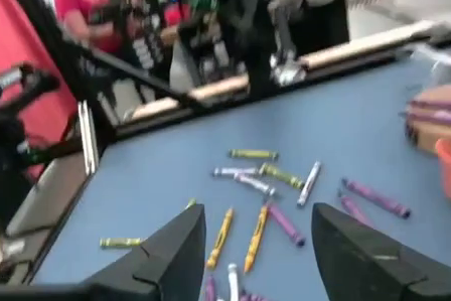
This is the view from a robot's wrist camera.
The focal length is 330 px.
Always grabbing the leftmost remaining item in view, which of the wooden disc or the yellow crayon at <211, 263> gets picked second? the wooden disc
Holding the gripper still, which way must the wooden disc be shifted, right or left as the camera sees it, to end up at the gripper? left
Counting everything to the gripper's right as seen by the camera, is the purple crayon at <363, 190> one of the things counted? yes
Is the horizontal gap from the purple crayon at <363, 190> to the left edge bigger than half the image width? yes
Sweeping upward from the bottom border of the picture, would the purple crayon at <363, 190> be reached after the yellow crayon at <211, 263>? yes
